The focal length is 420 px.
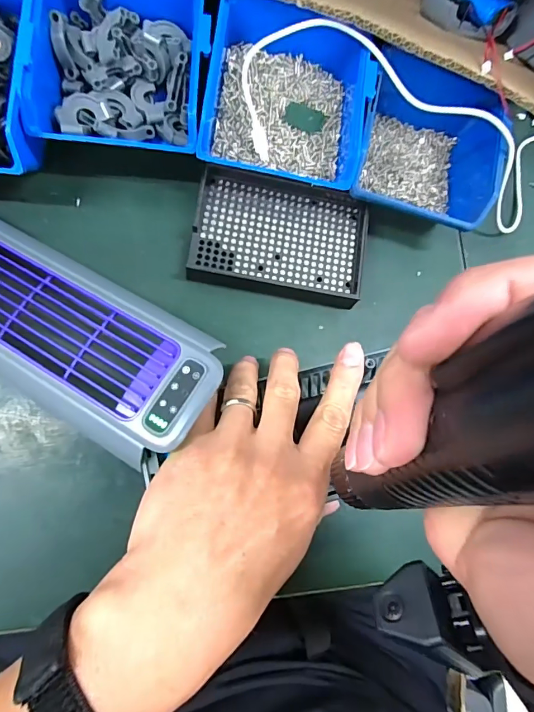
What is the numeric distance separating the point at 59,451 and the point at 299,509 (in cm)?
18.5

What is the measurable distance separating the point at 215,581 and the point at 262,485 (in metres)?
0.046

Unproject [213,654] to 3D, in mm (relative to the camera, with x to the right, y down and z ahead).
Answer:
(-22, 123, 174)

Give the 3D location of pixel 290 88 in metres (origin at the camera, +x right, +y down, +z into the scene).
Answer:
(0.020, -0.220, 0.350)

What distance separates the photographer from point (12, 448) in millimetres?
291

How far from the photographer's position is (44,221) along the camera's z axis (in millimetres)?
324

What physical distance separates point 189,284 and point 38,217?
125mm

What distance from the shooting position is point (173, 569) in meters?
0.180

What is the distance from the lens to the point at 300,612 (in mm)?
390

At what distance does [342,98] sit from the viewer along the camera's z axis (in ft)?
1.162

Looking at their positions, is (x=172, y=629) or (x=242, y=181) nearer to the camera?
(x=172, y=629)

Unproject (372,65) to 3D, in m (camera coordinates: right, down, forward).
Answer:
(0.078, -0.214, 0.313)

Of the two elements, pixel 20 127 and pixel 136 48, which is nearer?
pixel 20 127

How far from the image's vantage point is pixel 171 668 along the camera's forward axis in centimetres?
16.4

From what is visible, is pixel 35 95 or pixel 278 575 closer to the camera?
pixel 278 575

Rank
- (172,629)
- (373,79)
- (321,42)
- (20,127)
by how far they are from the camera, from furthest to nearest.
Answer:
(321,42) → (373,79) → (20,127) → (172,629)

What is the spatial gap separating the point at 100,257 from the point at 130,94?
0.436ft

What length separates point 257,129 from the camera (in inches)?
12.89

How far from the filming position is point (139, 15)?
0.332 meters

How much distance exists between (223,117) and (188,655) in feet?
1.161

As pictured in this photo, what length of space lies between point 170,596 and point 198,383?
0.318 ft

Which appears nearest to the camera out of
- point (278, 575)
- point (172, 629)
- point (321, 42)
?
point (172, 629)

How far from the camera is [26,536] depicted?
0.921 feet
